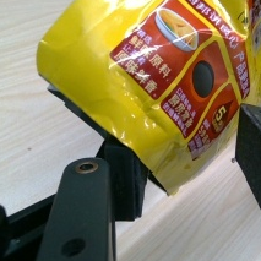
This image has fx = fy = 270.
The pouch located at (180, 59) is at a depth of 0.082 m.
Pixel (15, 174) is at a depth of 0.198 m.
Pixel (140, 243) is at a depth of 0.179 m.
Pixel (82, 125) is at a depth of 0.237 m.
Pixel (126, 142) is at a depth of 0.079 m.
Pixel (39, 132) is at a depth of 0.225 m.
